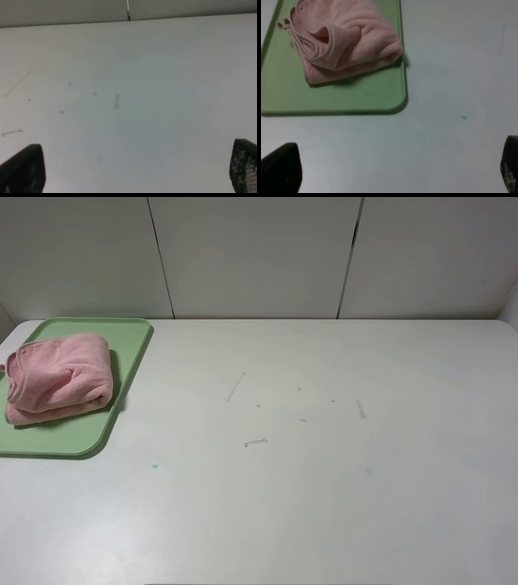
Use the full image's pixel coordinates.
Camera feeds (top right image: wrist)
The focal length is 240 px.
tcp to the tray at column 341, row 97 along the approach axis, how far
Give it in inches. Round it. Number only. 12
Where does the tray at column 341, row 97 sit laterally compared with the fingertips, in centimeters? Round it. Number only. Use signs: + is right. -9
